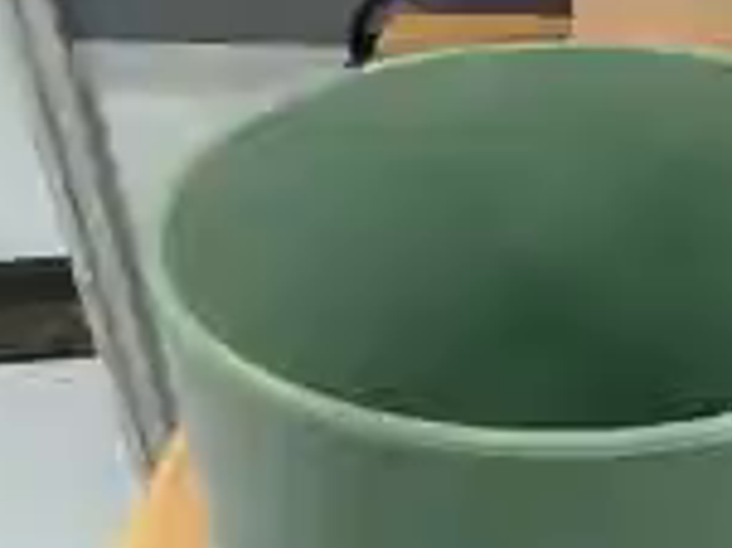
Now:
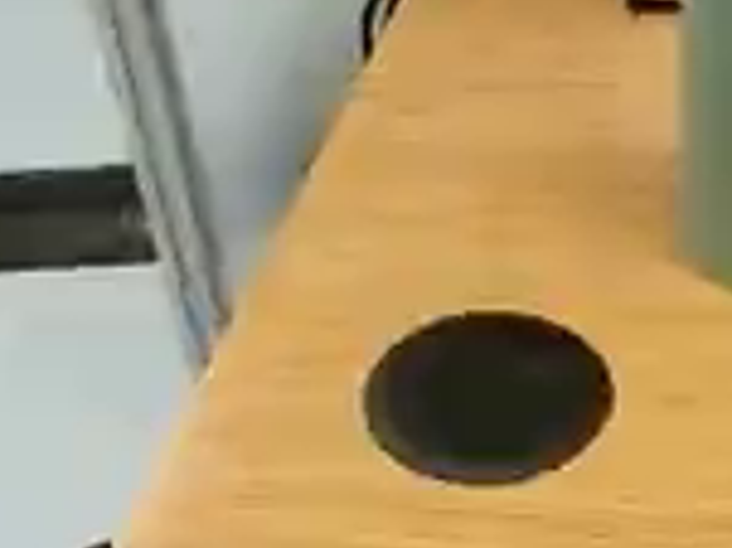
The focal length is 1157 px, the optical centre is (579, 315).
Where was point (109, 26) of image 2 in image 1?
[44, 133]
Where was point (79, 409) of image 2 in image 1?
[22, 514]
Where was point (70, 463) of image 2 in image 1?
out of view
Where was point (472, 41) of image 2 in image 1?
hidden
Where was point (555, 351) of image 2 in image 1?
hidden
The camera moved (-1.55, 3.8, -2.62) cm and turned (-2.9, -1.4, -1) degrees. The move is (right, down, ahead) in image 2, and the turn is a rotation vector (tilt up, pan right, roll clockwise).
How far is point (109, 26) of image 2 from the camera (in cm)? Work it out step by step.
Match in image 1: (44, 133)
Lens distortion: small
With the camera's turn undone = (44, 133) rotated by (2.9, 1.4, 1) degrees = (77, 66)
Shift in y = 66 - 26 = 40 px
Pixels from centre = 66 - 315 = -249 px
Depth = (focal length · move down - pixels from centre · move ahead) / shift = (1157 · 3.8 - (-249) · (-2.62)) / 40 = (4396.6 - 652.38) / 40 = 3744.22 / 40 = 93.6 cm
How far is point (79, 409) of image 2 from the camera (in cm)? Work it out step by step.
Match in image 1: (22, 514)
Lens distortion: small
With the camera's turn undone = (22, 514) rotated by (2.9, 1.4, 1) degrees = (57, 443)
Shift in y = 443 - 409 = 34 px
Pixels from centre = 443 - 315 = 128 px
Depth = (focal length · move down - pixels from centre · move ahead) / shift = (1157 · 3.8 - 128 · (-2.62)) / 34 = (4396.6 - (-335.36)) / 34 = 4731.96 / 34 = 139.2 cm
